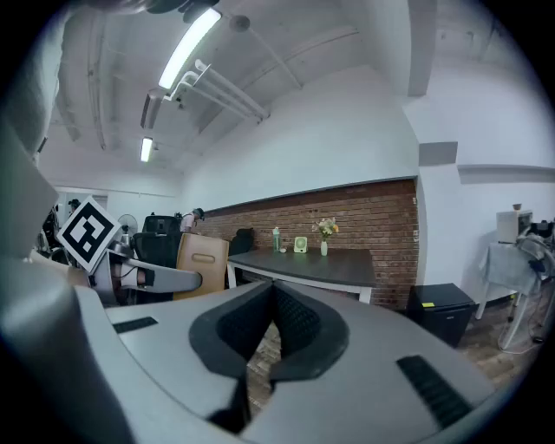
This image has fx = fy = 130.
estimated depth of the spot at pixel (x=253, y=144): 6.4 ft
the spot at pixel (x=254, y=244) depth: 6.8 ft
depth to the spot at pixel (x=181, y=119): 6.5 ft
farther one between the spot at pixel (x=202, y=285) and the spot at pixel (x=165, y=201): The spot at pixel (x=165, y=201)
distance between the spot at pixel (x=254, y=244) and the spot at pixel (x=165, y=201): 12.4 ft
d(the spot at pixel (x=332, y=115), the spot at pixel (x=314, y=151)): 1.7 ft
distance camera to the spot at pixel (x=332, y=115): 4.0 ft
